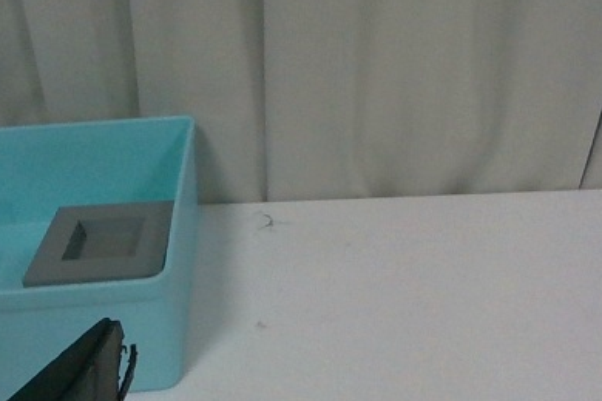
Query: do i go right to grab the recessed cube at pixel (x=91, y=241)? True or false?
Result: False
Query: How far ahead, along the approach direction, is the recessed cube at pixel (x=91, y=241) from the gripper fingers? I need it in cm. Number only.
Result: 28.9
